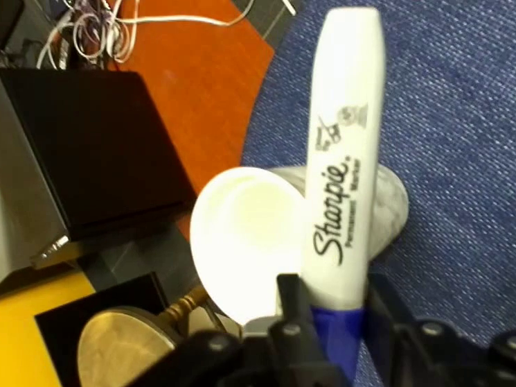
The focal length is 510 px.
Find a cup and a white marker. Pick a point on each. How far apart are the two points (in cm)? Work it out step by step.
Cup: pixel (392, 207), depth ≈ 34.2 cm
White marker: pixel (343, 152), depth ≈ 14.5 cm
Offset in the image plane ≈ 7.4 cm
Depth offset = 34.2 − 14.5 = 19.7 cm
Total distance = √(offset in the image plane² + depth offset²) = √(7.4² + 19.7²) = 21.0 cm
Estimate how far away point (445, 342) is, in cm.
12.1
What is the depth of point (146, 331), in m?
0.81
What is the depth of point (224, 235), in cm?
28.6
